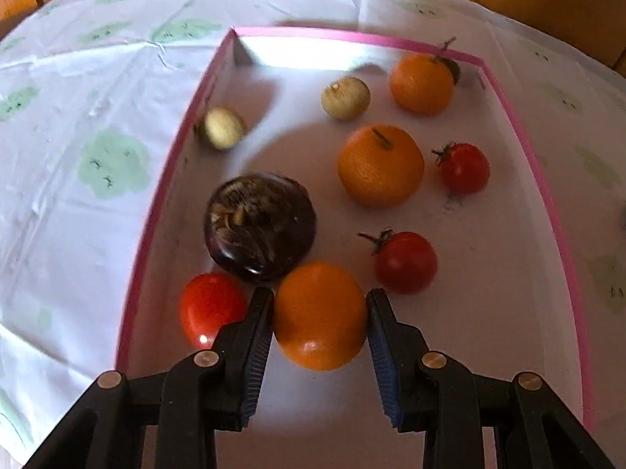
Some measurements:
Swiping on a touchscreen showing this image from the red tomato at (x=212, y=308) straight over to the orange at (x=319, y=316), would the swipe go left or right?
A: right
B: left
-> A
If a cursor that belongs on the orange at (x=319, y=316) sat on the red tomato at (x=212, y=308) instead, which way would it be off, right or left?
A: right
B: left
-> B
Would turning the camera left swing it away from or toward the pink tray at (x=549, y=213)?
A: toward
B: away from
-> B
